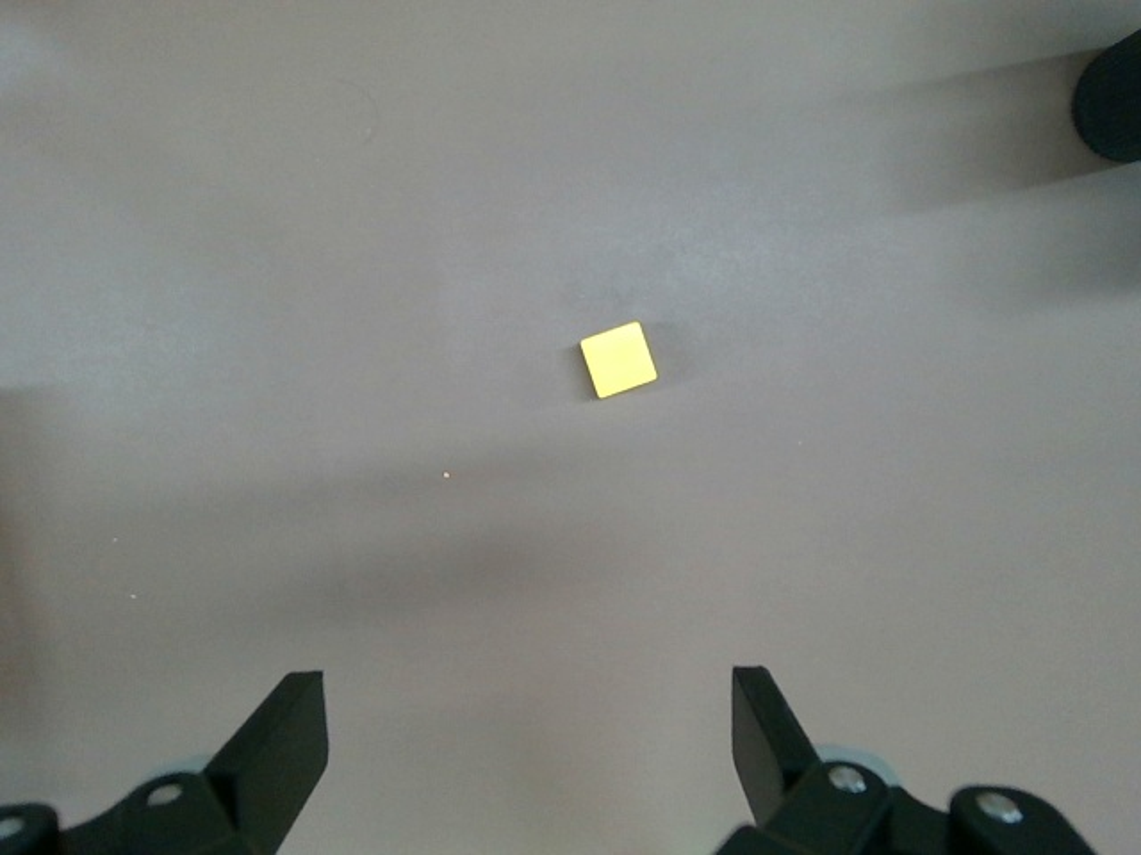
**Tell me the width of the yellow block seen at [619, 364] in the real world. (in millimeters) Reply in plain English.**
The real width of the yellow block seen at [619, 364] is roughly 49 millimeters.

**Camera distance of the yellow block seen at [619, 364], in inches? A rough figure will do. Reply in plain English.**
From where the picture was taken, the yellow block seen at [619, 364] is about 22 inches away.

